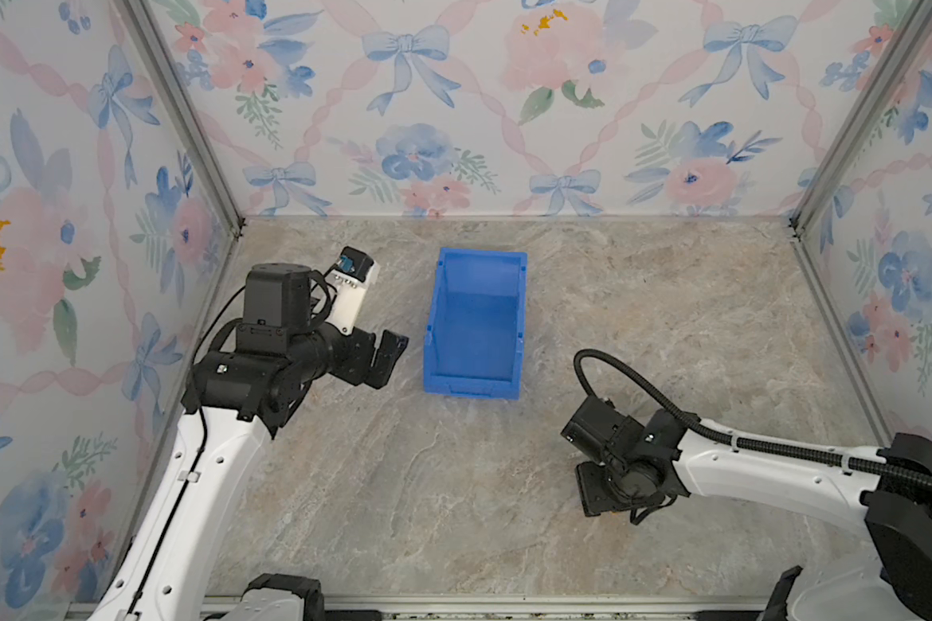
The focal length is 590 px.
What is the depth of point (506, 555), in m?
0.825
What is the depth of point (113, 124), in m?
0.879
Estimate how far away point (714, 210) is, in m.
1.249
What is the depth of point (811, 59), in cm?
98.5
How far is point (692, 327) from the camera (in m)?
1.066
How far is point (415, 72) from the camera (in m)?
1.011
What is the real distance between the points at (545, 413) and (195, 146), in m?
0.784
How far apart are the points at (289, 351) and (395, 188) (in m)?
0.684
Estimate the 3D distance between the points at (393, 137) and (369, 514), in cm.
65.5
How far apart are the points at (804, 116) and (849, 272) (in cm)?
30.1
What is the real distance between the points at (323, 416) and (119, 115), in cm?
55.4
